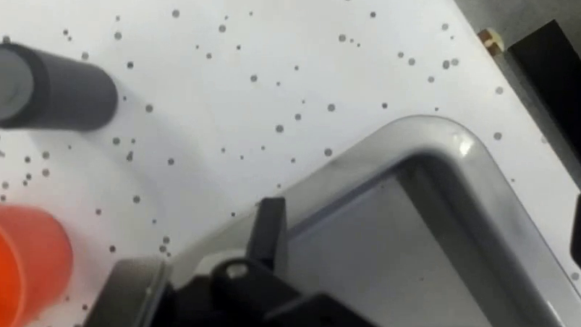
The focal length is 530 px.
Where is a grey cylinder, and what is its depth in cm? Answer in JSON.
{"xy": [32, 90], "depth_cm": 17.3}
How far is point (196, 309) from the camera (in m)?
0.11
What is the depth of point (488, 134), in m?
0.21
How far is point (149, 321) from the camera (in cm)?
9.2
